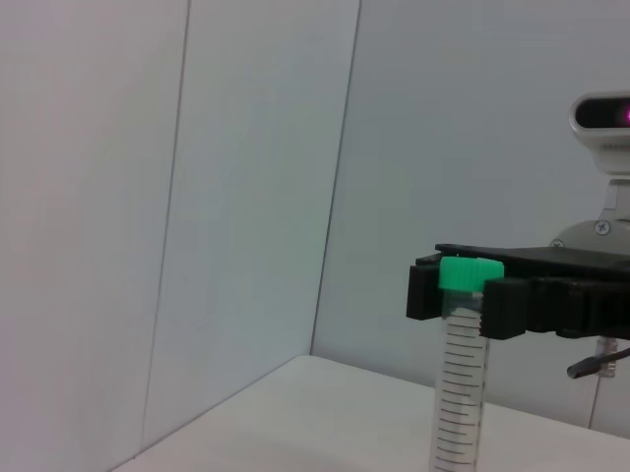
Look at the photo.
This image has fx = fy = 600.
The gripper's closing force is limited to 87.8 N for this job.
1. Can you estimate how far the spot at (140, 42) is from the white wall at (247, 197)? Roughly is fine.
They're about 232 mm apart.
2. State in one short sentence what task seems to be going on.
A robot gripper is holding or moving a capped tube.
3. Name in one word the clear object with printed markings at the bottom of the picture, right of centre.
Tube
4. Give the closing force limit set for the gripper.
87.8 N
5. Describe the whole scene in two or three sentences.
A black gripper on the right holds a clear, graduated tube with a green cap upright. Behind it are plain pale wall panels and a white surface. Part of a white device with a dark, glossy front is visible at the right edge.
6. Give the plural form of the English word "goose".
Geese
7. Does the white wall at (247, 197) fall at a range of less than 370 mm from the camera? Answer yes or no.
no
